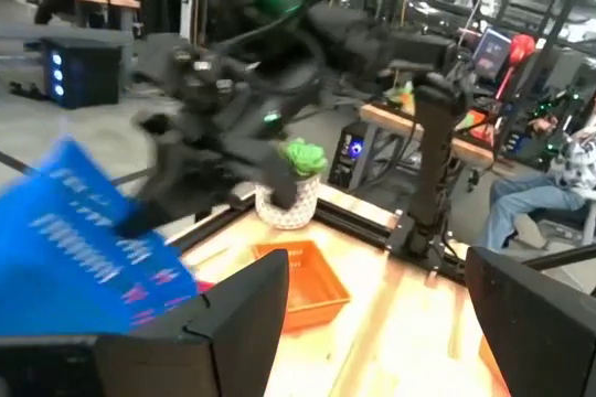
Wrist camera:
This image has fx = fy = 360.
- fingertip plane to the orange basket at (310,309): 33.4 cm
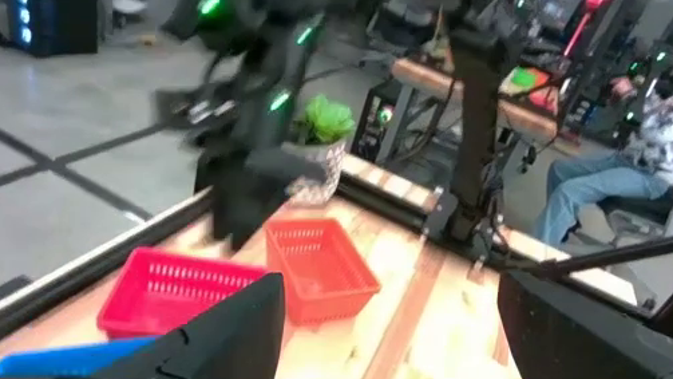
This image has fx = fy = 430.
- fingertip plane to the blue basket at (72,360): 20.1 cm
